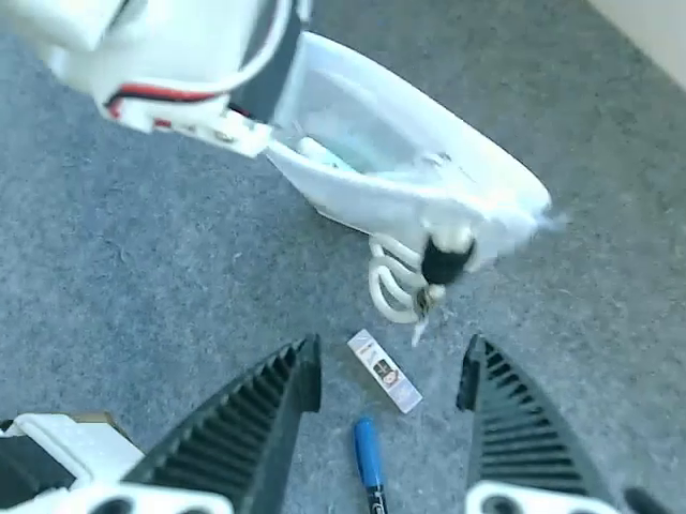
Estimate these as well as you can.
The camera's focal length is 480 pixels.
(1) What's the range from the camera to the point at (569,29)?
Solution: Approx. 0.431 m.
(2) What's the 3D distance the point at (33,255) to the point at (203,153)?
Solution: Approx. 0.142 m.
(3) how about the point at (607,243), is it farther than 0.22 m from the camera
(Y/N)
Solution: Y.
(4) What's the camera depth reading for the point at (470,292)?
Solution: Approx. 0.352 m.
